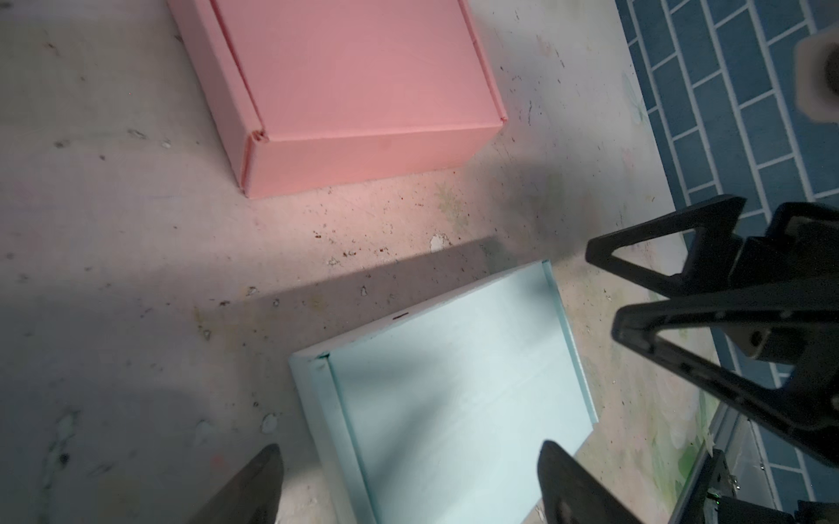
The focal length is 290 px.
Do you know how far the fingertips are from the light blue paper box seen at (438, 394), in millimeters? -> It's 32 millimeters.
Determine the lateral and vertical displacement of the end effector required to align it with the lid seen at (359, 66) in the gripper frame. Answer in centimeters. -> You'd move 1.9 centimeters to the left and 11.0 centimeters up.
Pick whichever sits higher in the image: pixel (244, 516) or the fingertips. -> The fingertips are higher in the image.
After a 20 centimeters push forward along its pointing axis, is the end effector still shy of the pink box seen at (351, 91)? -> No.
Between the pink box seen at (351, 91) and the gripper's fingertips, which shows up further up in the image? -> The pink box seen at (351, 91) is further up in the image.
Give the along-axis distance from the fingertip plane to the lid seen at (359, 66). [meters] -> 0.093 meters or so.
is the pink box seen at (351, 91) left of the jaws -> Yes.
